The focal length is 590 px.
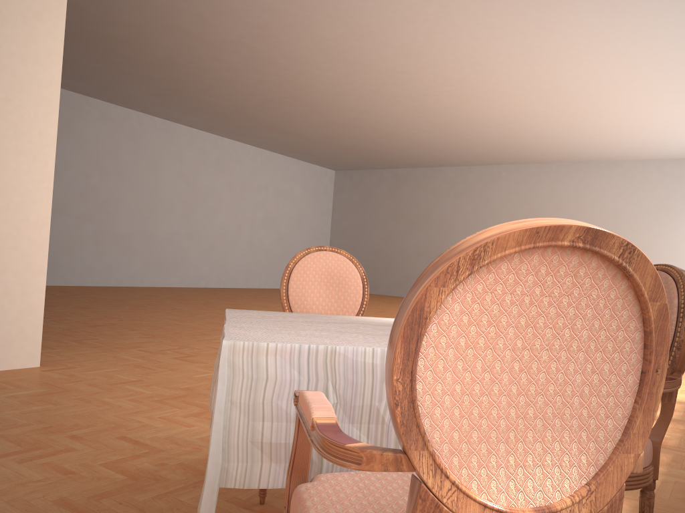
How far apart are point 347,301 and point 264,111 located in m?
10.8

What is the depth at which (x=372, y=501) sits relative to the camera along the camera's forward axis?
106 cm

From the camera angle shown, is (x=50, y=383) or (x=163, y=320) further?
(x=163, y=320)

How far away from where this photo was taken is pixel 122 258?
13386 mm

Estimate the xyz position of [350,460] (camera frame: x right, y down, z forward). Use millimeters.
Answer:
(10, 267, 804)

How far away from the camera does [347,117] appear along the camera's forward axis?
12619 millimetres

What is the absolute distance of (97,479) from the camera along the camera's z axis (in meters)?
2.18

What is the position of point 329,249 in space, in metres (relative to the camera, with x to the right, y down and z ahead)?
(-0.06, -0.06, 2.59)

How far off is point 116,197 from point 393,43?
7702mm

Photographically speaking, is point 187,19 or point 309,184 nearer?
point 187,19

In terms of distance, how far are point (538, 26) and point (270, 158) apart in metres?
10.9

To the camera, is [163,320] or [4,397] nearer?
[4,397]

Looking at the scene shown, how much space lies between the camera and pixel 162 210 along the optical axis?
14228 mm

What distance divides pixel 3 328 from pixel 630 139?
12.7m

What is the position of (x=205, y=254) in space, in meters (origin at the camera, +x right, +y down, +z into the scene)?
(-3.56, -0.23, 15.44)

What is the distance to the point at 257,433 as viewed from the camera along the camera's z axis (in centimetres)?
124

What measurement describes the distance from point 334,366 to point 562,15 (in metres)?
7.09

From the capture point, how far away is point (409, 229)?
18293 mm

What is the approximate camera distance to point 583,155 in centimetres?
1476

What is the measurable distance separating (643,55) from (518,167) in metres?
8.43

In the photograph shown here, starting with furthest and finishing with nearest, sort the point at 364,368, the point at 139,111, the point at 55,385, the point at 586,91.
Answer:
the point at 139,111, the point at 586,91, the point at 55,385, the point at 364,368

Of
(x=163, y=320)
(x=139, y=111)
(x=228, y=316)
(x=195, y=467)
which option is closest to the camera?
(x=228, y=316)

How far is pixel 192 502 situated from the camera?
2.04m
